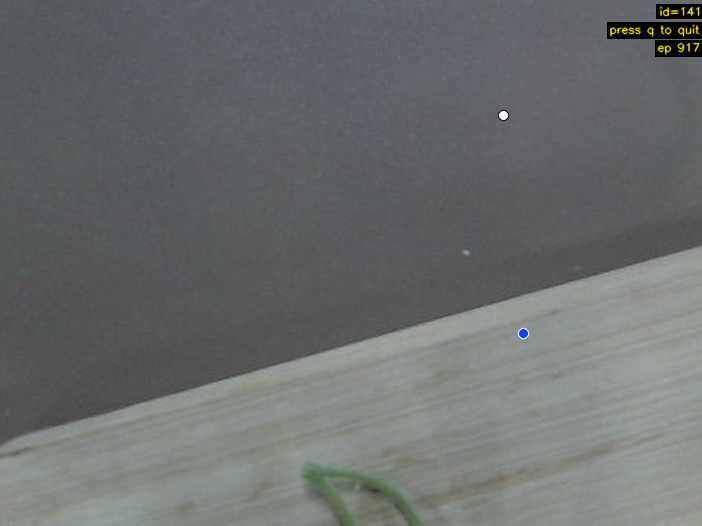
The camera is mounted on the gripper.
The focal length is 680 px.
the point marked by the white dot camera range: 181 mm
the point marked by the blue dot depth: 163 mm
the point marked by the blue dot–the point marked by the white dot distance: 60 mm
